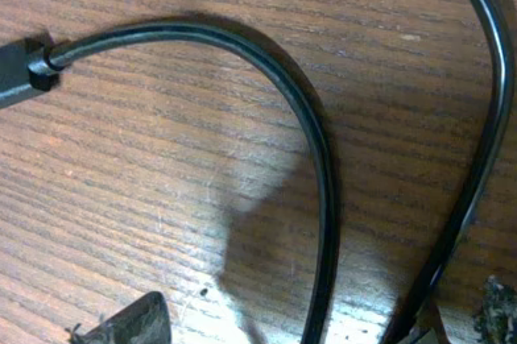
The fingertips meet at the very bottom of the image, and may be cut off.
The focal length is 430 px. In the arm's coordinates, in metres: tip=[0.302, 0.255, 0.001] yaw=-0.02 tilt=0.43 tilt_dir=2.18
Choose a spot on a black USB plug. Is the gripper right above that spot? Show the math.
Black USB plug: pixel (5, 77)
Spot straight below the gripper: (332, 318)
Gap right in the picture ≈ -0.086 m
Gap up in the picture ≈ 0.061 m
Picture right, in the arm's axes = (cos(yaw), sin(yaw)) = (cos(-0.02), sin(-0.02)) = (1.000, -0.020)
Picture up, in the arm's axes = (-sin(yaw), cos(yaw)) = (0.020, 1.000)
Move = gap right × picture right + gap up × picture up = -0.086 × (1.000, -0.020) + 0.061 × (0.020, 1.000) = (-0.085, 0.063) m
Goal = tip + move = (0.302, 0.255) + (-0.085, 0.063) = (0.217, 0.318) m
Distance to move = √((-0.085)² + 0.063²) = 0.106 m
Lined up (within 0.02 m)? 0.106 ≥ 0.02, so no
